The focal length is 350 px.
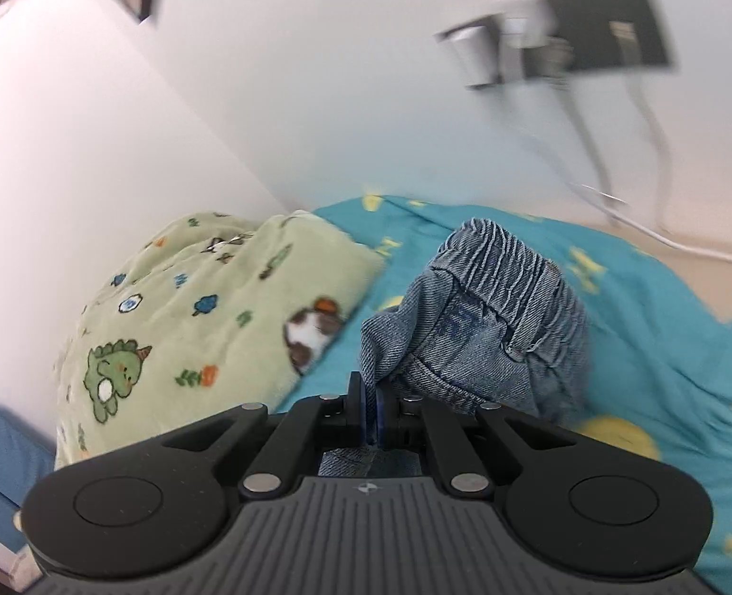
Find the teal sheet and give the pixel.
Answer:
(653,327)

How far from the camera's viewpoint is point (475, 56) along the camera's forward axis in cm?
28.6

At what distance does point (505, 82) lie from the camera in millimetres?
311

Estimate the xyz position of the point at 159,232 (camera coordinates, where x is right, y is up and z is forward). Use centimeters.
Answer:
(-64.5, 20.1, 95.8)

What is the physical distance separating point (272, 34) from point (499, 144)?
0.410 m

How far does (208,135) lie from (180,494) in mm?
1194

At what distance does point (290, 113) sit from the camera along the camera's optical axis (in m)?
0.648

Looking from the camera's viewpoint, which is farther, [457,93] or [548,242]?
[457,93]

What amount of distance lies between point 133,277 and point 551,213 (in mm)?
951

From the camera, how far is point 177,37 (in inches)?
23.27

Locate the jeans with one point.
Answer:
(482, 317)

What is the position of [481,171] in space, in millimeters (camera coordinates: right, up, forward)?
(167, 182, 471)

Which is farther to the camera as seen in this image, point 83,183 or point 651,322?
point 83,183

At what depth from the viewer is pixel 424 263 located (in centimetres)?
47.0

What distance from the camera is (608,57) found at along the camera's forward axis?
0.675 feet

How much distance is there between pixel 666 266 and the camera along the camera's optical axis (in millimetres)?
239

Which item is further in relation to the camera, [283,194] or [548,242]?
[283,194]

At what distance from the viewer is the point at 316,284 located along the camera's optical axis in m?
0.486

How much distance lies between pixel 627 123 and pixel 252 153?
0.962 meters
